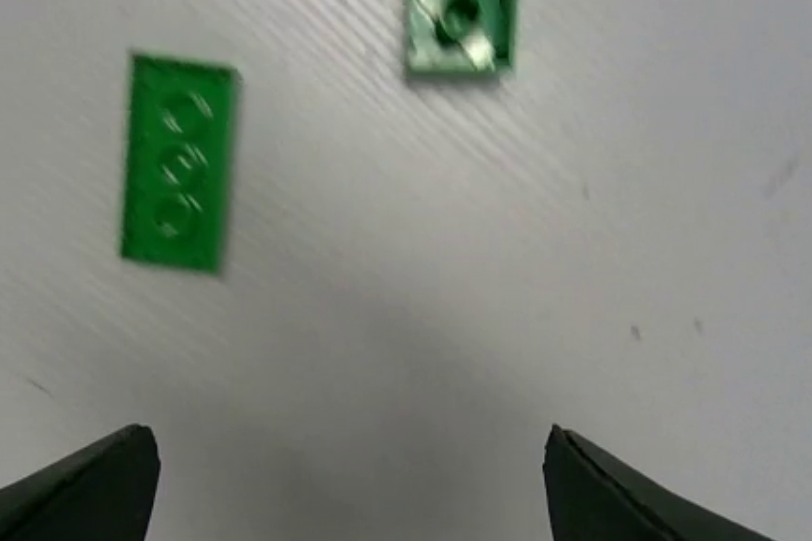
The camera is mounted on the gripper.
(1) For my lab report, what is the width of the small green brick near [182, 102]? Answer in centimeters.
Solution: about 3.3 cm
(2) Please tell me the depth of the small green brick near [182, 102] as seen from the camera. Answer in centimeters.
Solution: about 22.8 cm
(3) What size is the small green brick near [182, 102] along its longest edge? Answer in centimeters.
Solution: about 6.3 cm
